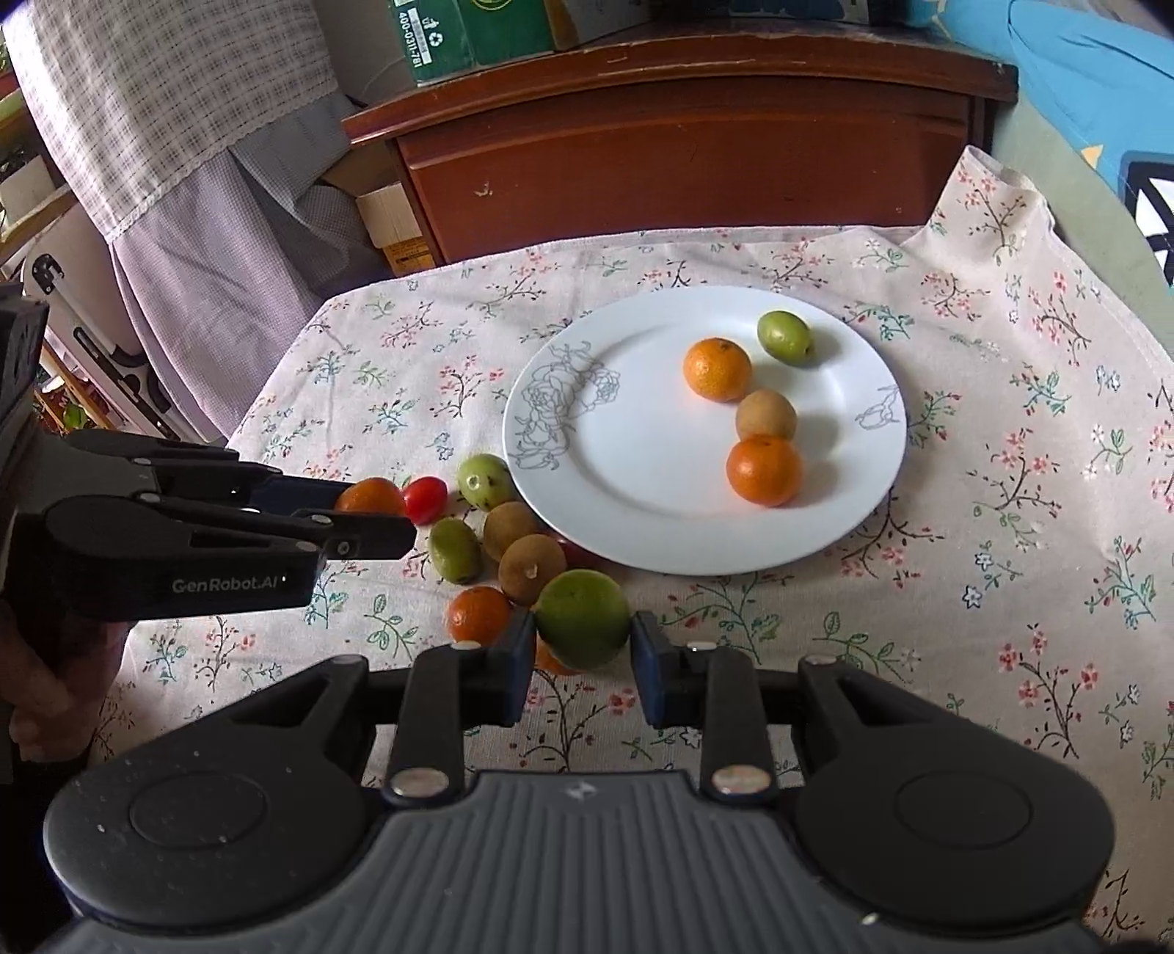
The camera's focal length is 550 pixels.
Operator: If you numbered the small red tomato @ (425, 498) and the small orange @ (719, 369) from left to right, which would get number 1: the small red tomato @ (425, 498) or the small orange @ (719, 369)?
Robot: the small red tomato
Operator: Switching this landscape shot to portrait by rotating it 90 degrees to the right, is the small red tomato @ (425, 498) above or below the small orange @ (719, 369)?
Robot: above
